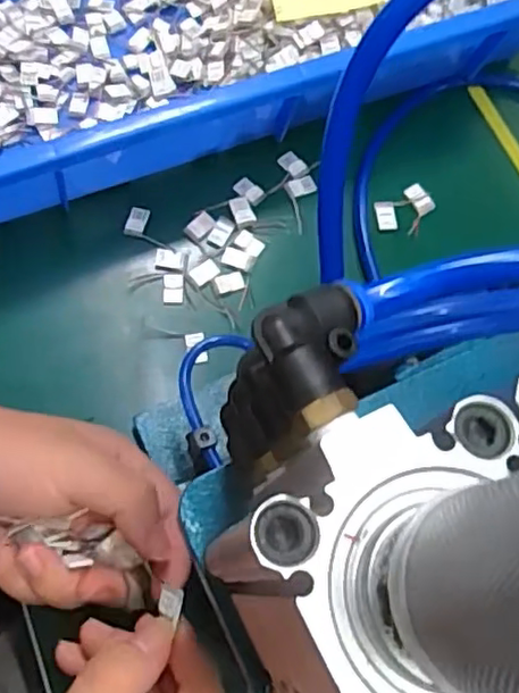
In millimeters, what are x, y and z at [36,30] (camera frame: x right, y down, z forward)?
(-155, -220, 458)

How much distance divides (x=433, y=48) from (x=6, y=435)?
0.34 metres

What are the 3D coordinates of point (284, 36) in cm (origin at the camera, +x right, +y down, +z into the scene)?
(1.5, -20.2, 44.6)

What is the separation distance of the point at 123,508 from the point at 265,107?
0.24 metres

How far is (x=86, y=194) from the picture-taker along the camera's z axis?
429 millimetres

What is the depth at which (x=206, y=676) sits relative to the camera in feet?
0.87

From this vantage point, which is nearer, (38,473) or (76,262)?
(38,473)

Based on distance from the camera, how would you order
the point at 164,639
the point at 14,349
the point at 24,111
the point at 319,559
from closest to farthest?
the point at 319,559 < the point at 164,639 < the point at 14,349 < the point at 24,111

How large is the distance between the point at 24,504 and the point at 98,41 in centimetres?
33.0

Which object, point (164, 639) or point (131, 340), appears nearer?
point (164, 639)

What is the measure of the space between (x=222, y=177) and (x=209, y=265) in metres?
0.07

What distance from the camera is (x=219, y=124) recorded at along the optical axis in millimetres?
403

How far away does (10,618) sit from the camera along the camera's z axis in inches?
21.30

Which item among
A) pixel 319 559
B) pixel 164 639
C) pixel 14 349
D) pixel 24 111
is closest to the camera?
pixel 319 559

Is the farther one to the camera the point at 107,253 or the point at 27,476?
the point at 107,253

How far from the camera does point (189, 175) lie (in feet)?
1.48

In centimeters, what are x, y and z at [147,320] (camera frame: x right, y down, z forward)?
(-7.0, -1.6, 41.5)

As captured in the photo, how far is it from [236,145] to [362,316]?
0.33 meters

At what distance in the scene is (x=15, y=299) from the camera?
1.332ft

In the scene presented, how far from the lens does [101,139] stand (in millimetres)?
365

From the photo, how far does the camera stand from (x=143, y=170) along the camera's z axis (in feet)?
1.41

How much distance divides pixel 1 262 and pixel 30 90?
0.12 meters

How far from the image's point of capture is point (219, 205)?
44.2 centimetres
